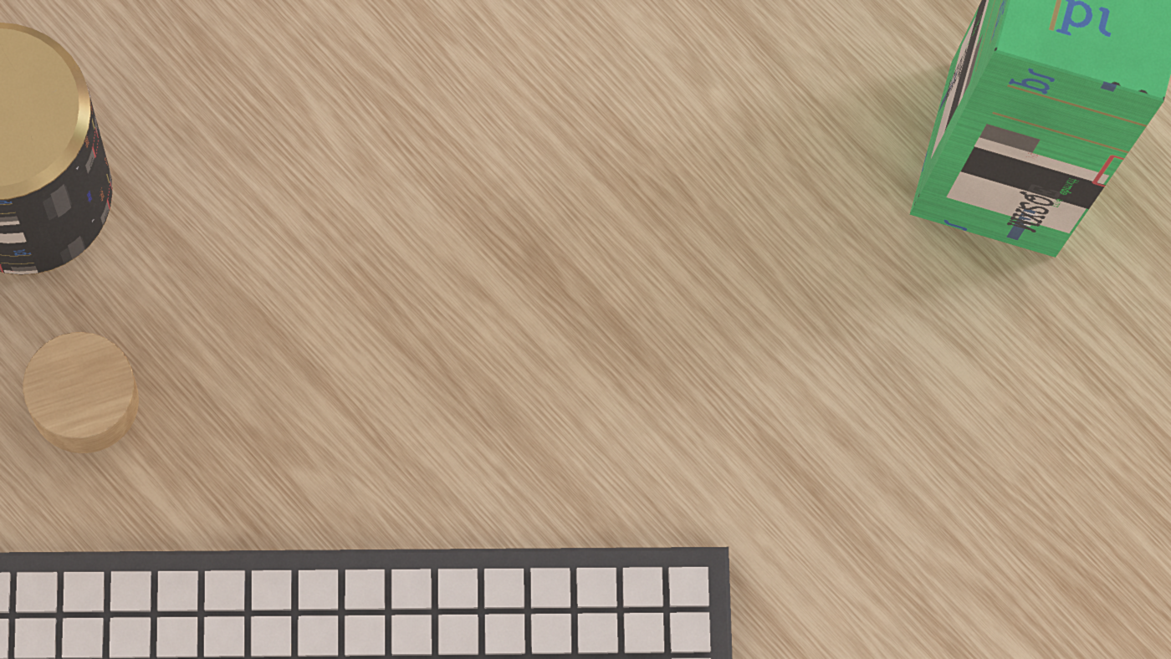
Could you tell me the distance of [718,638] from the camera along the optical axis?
1.283 metres

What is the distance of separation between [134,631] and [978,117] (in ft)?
1.302

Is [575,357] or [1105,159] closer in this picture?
[1105,159]

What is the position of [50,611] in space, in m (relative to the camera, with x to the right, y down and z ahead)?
(-0.217, 0.115, 1.268)

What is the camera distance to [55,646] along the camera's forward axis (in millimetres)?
1266

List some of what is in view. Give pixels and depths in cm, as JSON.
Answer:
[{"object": "cylinder", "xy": [81, 392], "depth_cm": 128.2}]

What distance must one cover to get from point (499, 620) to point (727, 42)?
27.9 centimetres

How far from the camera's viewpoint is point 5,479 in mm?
1298

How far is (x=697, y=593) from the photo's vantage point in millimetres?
1285

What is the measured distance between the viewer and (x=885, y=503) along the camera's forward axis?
1317mm

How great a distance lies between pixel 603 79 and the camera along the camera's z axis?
1.362 m

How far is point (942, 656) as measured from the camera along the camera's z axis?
4.269ft

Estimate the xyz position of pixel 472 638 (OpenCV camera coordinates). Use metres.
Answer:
(-0.046, 0.126, 1.274)

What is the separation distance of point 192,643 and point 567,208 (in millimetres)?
247

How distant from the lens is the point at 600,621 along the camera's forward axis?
127.9 centimetres

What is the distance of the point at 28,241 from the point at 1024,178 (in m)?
0.407

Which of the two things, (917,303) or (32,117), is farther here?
(917,303)
